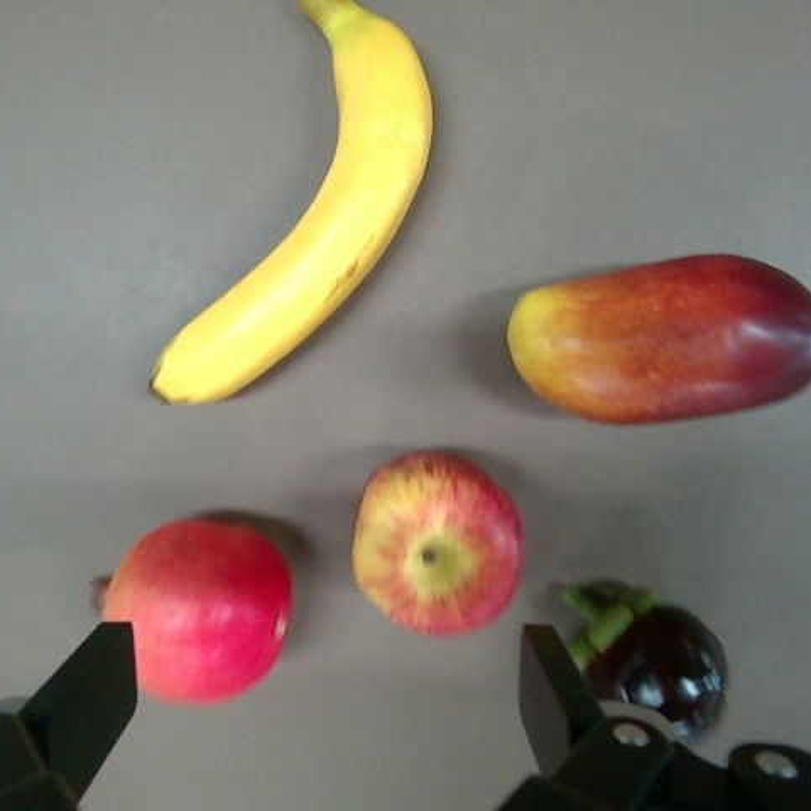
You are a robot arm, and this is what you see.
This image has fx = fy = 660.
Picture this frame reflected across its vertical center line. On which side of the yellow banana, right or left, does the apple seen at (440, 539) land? Left
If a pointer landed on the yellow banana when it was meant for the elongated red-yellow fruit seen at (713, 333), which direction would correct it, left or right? Right
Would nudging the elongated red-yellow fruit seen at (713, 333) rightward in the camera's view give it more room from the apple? Yes
